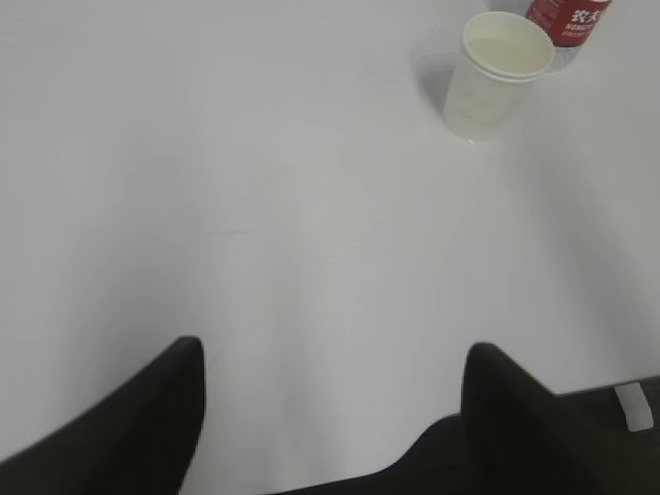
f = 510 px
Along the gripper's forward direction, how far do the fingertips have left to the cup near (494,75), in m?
0.290 m
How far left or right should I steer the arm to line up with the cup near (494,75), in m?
0.116 m to the right
